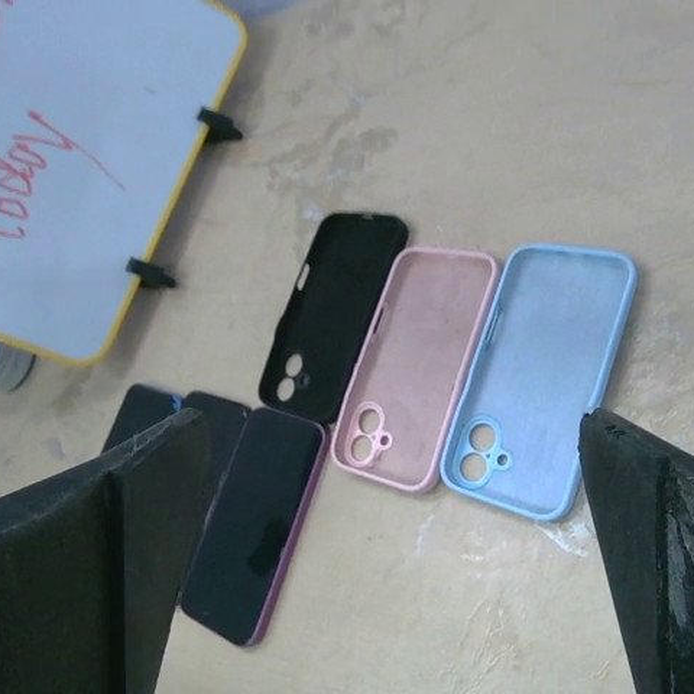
The depth of the blue case at pixel column 557, row 318 is 356 millimeters.
Lengthwise, the pink case at pixel column 421, row 340 comes in at around 154 millimeters.
Measured point to point, the blue case at pixel column 557, row 318 and the phone at pixel column 246, row 545 are 245 millimeters apart.
